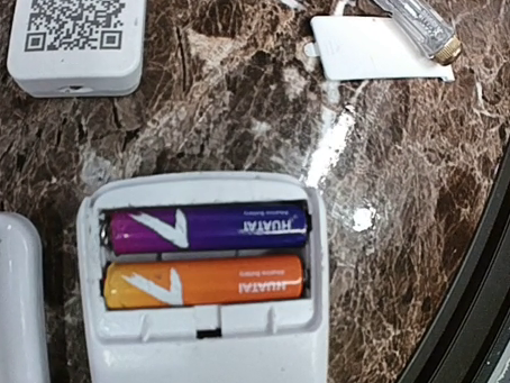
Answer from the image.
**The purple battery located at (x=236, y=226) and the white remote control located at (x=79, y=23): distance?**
Somewhere around 2.6 inches.

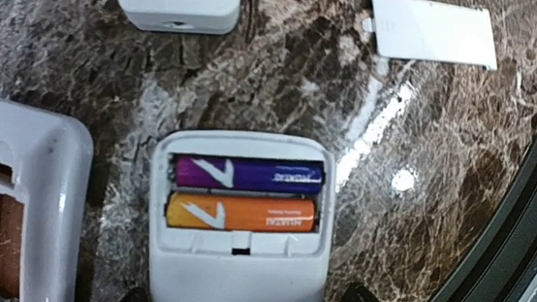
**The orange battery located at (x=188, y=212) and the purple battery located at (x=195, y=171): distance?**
Somewhere around 0.4 inches.

